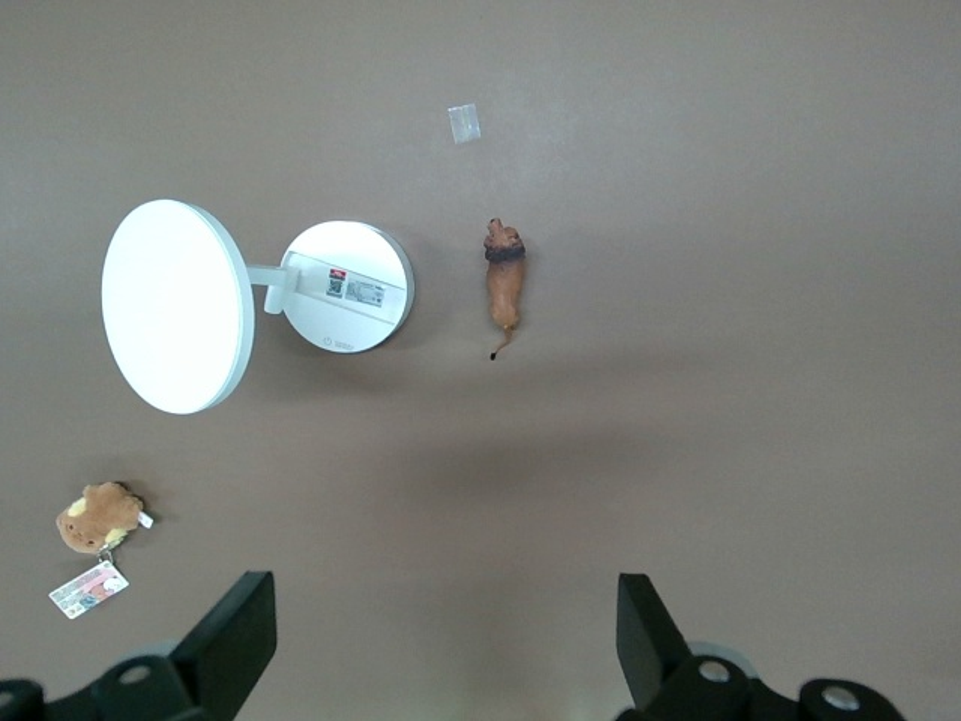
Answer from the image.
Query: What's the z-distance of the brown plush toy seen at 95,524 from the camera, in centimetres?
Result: 59.0 centimetres.
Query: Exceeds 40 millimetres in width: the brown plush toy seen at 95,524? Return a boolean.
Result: True
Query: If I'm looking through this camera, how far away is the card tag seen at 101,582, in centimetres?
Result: 63.7 centimetres.
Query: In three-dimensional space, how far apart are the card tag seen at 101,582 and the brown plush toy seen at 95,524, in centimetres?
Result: 9.3 centimetres.
